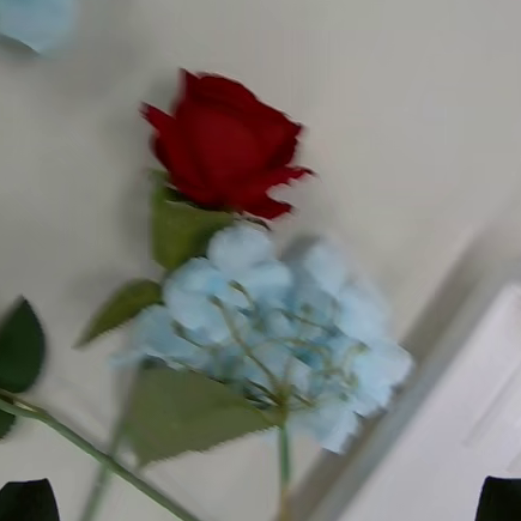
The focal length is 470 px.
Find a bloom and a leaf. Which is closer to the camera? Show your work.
Bloom: at (214, 141), depth ≈ 22.5 cm
Leaf: at (163, 412), depth ≈ 27.8 cm
Compare the depths: 22.5 < 27.8
Answer: bloom
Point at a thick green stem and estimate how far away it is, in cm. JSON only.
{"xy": [7, 401], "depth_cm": 29.0}
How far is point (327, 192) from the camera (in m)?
0.295
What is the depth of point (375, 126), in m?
0.291
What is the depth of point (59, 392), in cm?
29.5
